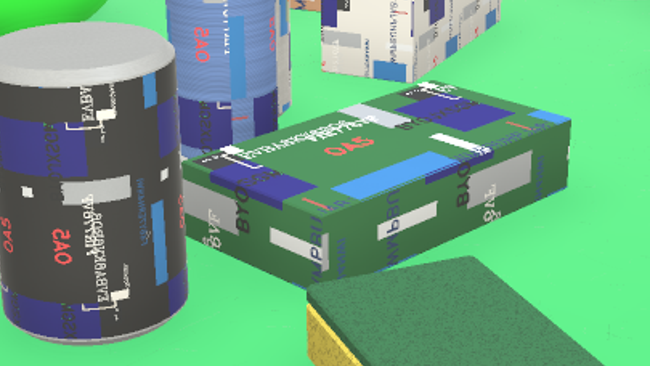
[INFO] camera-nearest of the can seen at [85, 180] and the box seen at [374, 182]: the can
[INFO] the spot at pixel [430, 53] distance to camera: 33 inches
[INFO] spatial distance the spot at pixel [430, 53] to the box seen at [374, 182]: 11 inches
